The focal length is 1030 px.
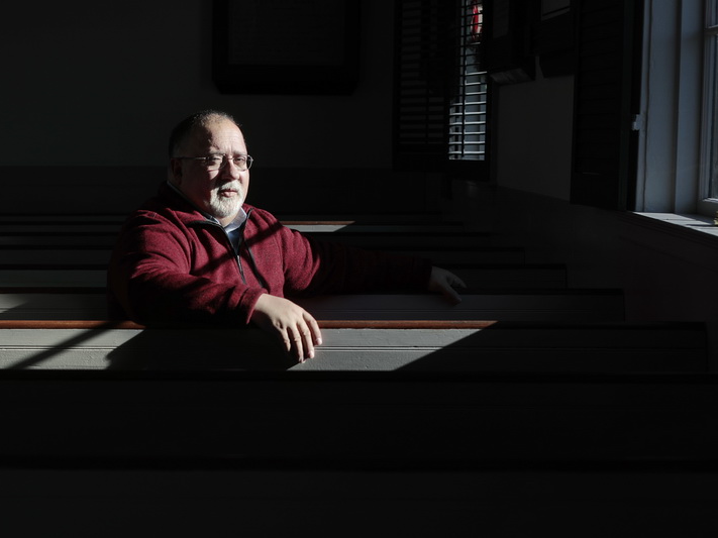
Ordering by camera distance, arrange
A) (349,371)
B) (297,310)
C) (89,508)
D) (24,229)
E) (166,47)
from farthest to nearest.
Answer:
(166,47) → (24,229) → (297,310) → (349,371) → (89,508)

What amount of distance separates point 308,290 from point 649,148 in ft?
3.42

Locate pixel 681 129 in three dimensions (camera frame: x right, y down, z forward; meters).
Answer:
(0.90, -0.39, 2.89)

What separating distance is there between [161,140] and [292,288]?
15.6ft

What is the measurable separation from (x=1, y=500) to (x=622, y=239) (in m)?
2.06

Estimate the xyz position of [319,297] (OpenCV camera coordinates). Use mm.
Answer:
(-103, 74, 2698)

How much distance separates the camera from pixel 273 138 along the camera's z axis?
724cm

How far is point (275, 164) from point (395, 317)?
4727 mm

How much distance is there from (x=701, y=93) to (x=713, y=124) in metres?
0.09

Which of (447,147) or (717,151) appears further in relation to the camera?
(447,147)

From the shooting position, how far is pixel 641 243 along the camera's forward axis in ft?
9.16

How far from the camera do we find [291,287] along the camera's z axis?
2.70 meters

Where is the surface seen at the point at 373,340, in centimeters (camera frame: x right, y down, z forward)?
(3, 15, 210)

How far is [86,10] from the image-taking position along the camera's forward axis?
7059 mm

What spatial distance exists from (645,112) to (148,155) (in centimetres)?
487

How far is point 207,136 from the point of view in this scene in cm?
254

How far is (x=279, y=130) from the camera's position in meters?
7.23

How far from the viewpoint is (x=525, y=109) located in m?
4.23

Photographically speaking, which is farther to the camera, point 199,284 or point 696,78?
point 696,78

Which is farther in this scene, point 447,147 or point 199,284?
point 447,147

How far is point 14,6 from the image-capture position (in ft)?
23.2

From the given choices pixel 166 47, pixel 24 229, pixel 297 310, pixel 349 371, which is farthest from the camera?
pixel 166 47

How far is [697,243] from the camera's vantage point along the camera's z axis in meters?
2.42
